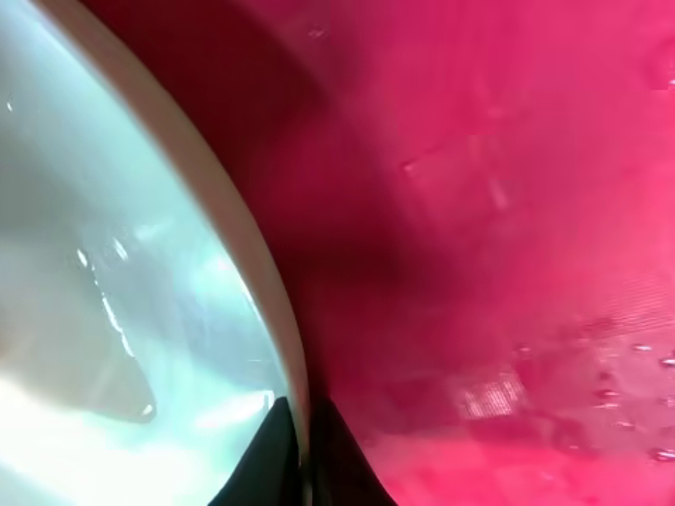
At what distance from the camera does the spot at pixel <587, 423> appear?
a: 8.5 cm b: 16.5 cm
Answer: a: 8.5 cm
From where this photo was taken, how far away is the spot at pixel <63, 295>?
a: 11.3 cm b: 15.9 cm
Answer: a: 11.3 cm
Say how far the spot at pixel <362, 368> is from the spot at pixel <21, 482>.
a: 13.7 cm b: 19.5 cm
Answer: a: 13.7 cm
